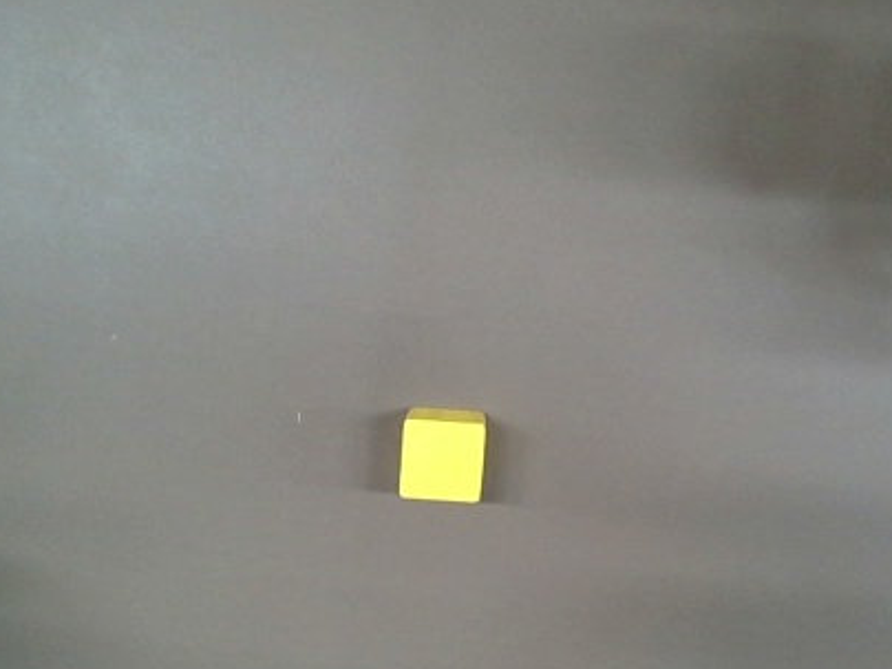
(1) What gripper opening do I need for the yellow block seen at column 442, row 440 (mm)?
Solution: 48 millimeters
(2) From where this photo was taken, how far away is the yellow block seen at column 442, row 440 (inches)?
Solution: 20.5 inches
